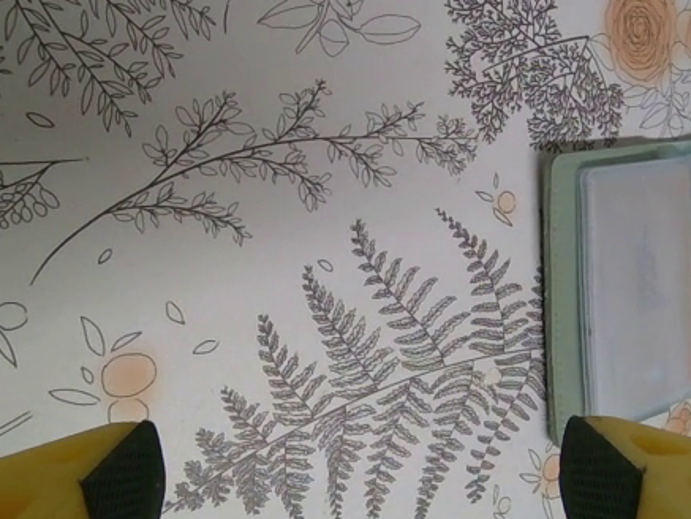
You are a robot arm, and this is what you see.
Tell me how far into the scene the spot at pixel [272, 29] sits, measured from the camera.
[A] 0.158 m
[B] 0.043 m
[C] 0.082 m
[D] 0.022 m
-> A
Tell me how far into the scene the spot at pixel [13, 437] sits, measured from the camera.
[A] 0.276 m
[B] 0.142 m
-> B
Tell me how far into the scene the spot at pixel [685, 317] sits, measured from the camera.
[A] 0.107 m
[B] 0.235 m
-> B
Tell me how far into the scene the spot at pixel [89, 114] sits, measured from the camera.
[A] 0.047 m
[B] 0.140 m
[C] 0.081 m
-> B
